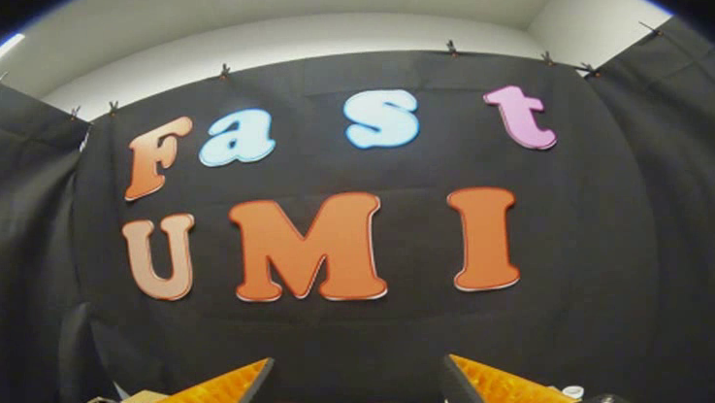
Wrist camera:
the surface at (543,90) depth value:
40.3 inches
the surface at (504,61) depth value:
42.2 inches
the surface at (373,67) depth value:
43.6 inches
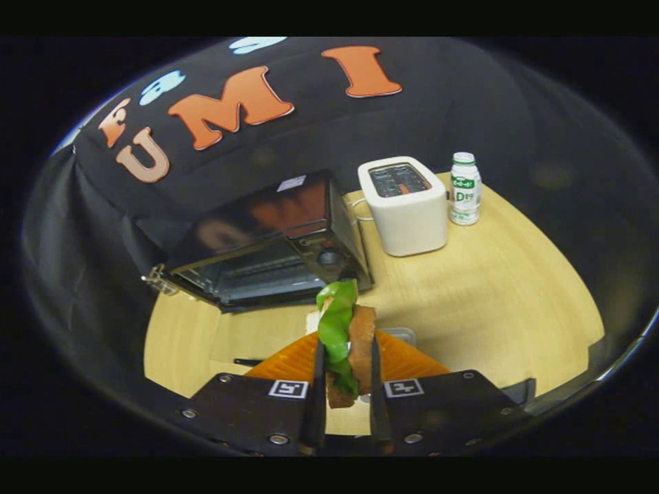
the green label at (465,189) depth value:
14.7 inches
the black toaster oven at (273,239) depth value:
11.0 inches
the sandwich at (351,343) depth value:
4.8 inches
